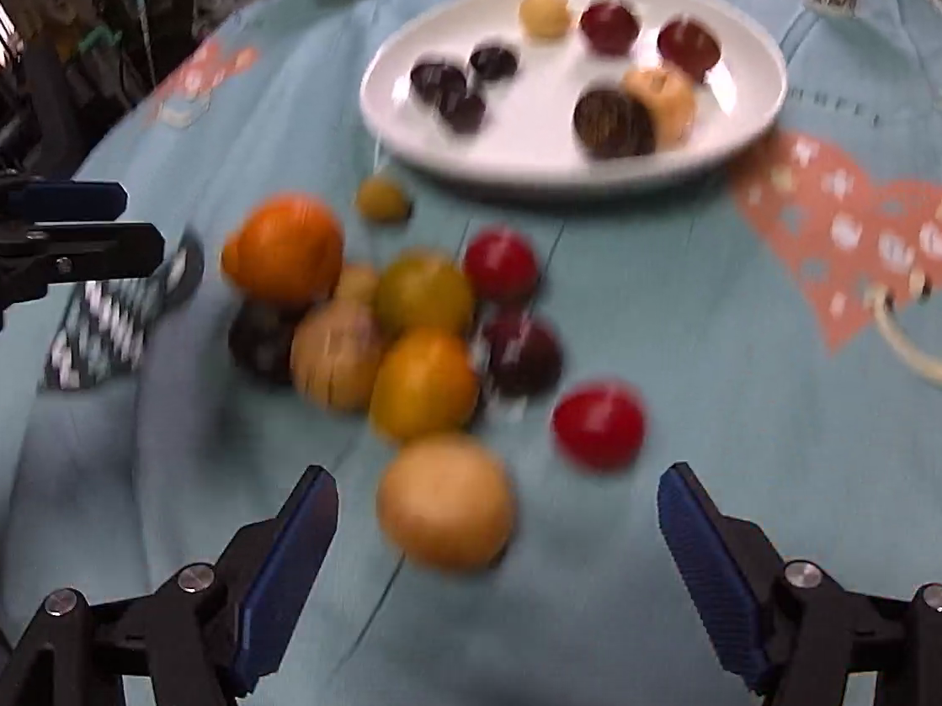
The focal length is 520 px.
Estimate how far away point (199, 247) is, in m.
0.264
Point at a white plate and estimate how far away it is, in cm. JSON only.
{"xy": [550, 142], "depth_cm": 26.2}
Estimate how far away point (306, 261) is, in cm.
19.2
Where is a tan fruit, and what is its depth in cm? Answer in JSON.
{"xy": [445, 501], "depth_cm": 14.9}
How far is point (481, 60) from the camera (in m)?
0.288
